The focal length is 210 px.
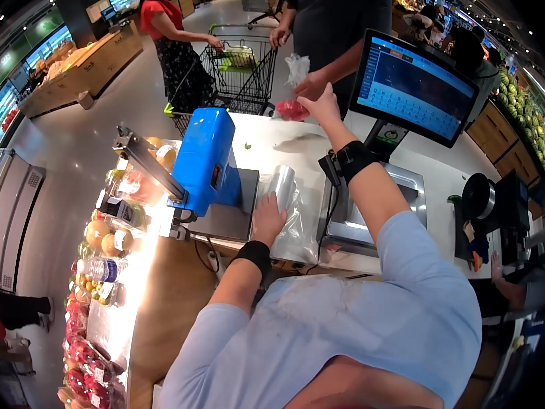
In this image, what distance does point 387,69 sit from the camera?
1.28 m

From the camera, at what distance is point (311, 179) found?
0.78 m

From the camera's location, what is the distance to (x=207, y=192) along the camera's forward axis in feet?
1.29

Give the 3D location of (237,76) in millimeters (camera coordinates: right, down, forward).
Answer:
(-270, -1046, 1474)

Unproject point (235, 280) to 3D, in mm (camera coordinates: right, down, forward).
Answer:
(-72, 149, 391)

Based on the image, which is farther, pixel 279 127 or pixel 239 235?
pixel 279 127

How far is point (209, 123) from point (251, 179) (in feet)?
1.05

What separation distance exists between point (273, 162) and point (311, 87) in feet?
1.08

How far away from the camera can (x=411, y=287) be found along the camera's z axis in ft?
0.69

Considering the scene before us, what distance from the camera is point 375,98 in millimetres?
456

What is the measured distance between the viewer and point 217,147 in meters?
0.41

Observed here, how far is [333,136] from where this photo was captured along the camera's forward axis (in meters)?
0.42

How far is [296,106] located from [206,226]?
53.8cm

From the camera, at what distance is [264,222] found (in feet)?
1.93

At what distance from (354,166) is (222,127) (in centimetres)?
29.1

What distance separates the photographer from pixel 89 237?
1.499ft

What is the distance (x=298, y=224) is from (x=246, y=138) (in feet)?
1.37

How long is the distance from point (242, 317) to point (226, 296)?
58mm

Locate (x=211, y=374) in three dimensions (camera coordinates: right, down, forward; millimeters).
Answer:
(-67, 203, 181)
